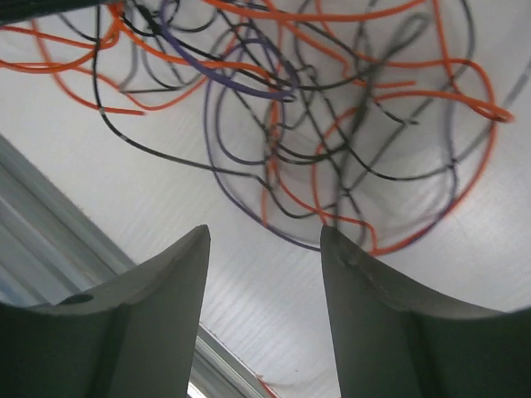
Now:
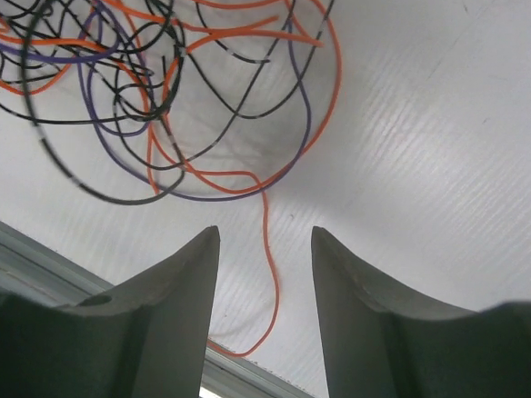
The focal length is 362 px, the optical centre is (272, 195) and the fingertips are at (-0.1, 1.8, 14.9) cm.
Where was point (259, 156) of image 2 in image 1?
[386, 217]
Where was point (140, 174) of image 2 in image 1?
[249, 209]
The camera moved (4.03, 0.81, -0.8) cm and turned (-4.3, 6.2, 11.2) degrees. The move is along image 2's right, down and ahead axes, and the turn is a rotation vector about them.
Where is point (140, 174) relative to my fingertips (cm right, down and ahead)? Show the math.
In image 1: (249, 209)
Lens distortion: small
Corrected for the turn = (249, 209) rotated by (4.3, -6.2, -11.2) degrees = (210, 190)
Disparity in x = 210 - 140 = 70 px
Pixels from centre = 210 - 272 = -62 px
Depth = (focal length · move right - pixels from centre · move ahead) / disparity = (362 · 4.03 - (-62) · (-0.8)) / 70 = (1458.86 - 49.6) / 70 = 1409.26 / 70 = 20.1 cm
Right of the camera = (x - centre x) · depth / focal length = (140 - 272) · 20.1 / 362 = -7.3 cm
Down from the camera = (y - centre y) · depth / focal length = (174 - 195) · 20.1 / 362 = -1.2 cm
From the fingertips = (right, down, depth) - fingertips = (-7.3, -1.2, 20.1) - (-0.1, 1.8, 14.9) = (-7.2, -3.0, 5.2) cm
Would closing now pinch that exact spot? no
